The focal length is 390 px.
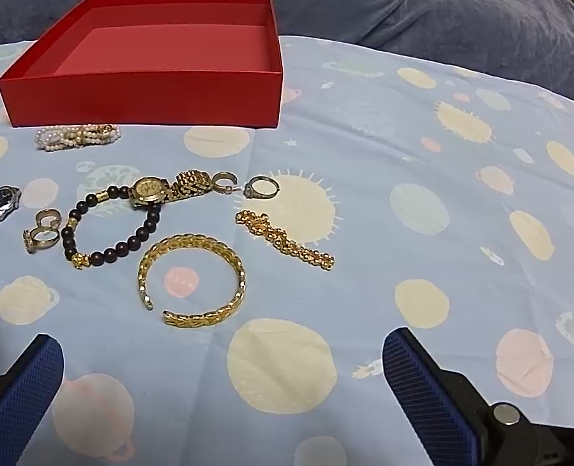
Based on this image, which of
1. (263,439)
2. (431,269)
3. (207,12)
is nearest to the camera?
(263,439)

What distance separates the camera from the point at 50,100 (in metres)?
0.264

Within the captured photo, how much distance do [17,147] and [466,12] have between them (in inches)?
37.99

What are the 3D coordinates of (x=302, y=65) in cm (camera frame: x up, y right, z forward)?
(17.4, 2.1, 38.7)

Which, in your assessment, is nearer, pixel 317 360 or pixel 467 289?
pixel 317 360

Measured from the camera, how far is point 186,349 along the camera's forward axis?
0.598 ft

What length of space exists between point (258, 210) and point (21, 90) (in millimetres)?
221

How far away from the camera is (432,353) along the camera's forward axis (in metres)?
0.198

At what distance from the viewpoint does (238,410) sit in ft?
0.545

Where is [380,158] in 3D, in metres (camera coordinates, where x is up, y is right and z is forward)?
(0.057, 0.075, 0.301)

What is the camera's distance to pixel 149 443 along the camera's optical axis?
149 mm

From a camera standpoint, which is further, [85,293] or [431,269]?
[431,269]

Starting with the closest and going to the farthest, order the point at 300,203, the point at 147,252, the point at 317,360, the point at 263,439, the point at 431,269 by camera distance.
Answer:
the point at 263,439
the point at 317,360
the point at 147,252
the point at 431,269
the point at 300,203

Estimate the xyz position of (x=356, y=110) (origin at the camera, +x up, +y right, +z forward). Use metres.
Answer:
(0.109, 0.065, 0.341)

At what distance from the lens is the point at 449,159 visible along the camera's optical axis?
315 millimetres

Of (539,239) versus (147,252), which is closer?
(147,252)

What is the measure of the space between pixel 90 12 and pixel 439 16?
0.761 metres

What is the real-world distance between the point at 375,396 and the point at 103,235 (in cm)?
17.9

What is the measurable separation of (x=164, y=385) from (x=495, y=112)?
424 millimetres

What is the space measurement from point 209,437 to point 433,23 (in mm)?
940

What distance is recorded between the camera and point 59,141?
266 millimetres

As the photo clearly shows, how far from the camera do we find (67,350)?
0.169 m

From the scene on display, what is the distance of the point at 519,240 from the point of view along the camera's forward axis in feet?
0.864
